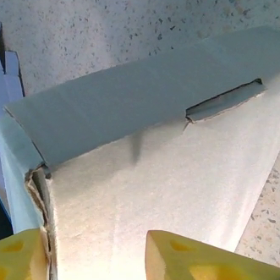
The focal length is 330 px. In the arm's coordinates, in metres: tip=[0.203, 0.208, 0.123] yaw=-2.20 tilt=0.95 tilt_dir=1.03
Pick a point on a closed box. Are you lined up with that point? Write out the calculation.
Closed box: pixel (160, 140)
Going straight down, the gripper lands at: (129, 230)
Gap right in the picture ≈ -0.002 m
Gap up in the picture ≈ 0.027 m
Picture right, in the arm's axes = (cos(yaw), sin(yaw)) = (cos(-2.20), sin(-2.20)) = (-0.589, -0.808)
Picture up, in the arm's axes = (-sin(yaw), cos(yaw)) = (0.808, -0.589)
Move = gap right × picture right + gap up × picture up = -0.002 × (-0.589, -0.808) + 0.027 × (0.808, -0.589) = (0.023, -0.014) m
New position = tip + move = (0.203, 0.208) + (0.023, -0.014) = (0.226, 0.194) m
Distance to move = √(0.023² + (-0.014)²) = 0.027 m
Lined up (within 0.02 m)? 0.027 ≥ 0.02, so no
